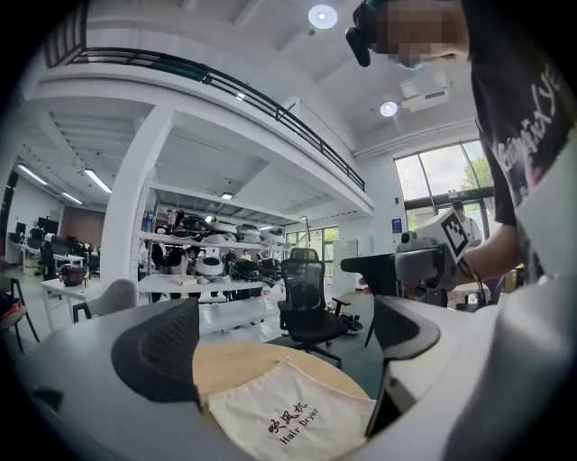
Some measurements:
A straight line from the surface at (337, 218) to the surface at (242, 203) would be 449.8 centimeters long.
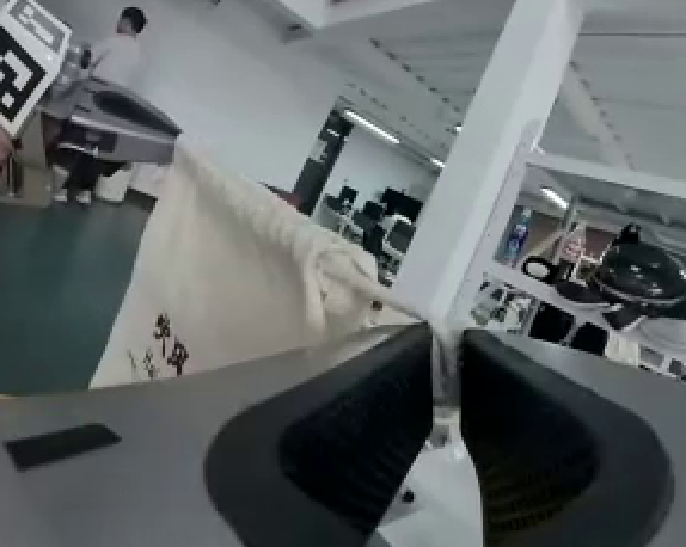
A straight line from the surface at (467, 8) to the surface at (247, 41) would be 307.6 centimeters long.
